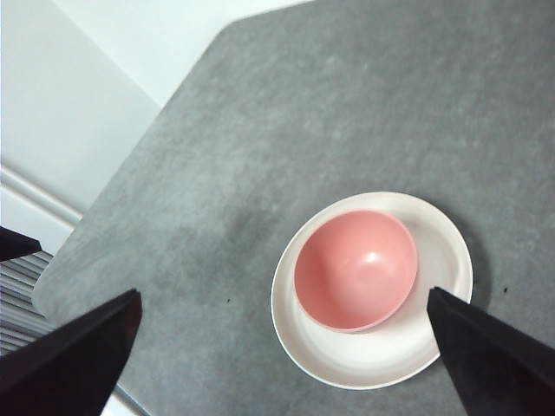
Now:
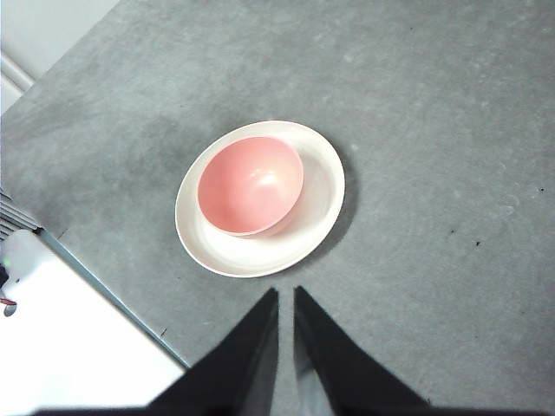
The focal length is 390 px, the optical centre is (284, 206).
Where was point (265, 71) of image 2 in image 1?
[266, 165]
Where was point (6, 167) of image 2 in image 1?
[56, 305]
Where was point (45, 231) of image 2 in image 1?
hidden
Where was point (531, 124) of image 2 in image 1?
[529, 151]
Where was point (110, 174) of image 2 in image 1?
[141, 292]
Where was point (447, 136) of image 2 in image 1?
[445, 184]
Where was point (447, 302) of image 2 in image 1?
hidden
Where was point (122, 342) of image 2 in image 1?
out of view
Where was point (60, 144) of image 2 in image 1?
[99, 273]
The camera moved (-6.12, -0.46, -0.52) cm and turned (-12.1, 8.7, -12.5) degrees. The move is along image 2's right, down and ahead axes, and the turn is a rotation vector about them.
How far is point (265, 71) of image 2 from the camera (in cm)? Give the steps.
Same point in image 1: (266, 165)
Lens distortion: small
With the camera's turn undone = (266, 165) rotated by (12.1, -8.7, 12.5) degrees = (223, 68)
Parallax in x = 223 - 265 = -42 px
Pixels from centre = 223 - 284 = -61 px
Depth = (focal length · move right - pixels from centre · move ahead) / parallax = (390 · (-6.12) - (-61) · (-0.52)) / (-42) = (-2386.8 - 31.72) / (-42) = -2418.52 / (-42) = 57.6 cm
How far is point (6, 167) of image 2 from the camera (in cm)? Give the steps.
Same point in image 1: (56, 305)
Lens distortion: small
With the camera's turn undone = (56, 305) rotated by (12.1, -8.7, 12.5) degrees = (-35, 165)
Parallax in x = -35 - 6 = -41 px
Pixels from centre = -35 - 284 = -319 px
Depth = (focal length · move right - pixels from centre · move ahead) / parallax = (390 · (-6.12) - (-319) · (-0.52)) / (-41) = (-2386.8 - 165.88) / (-41) = -2552.68 / (-41) = 62.3 cm
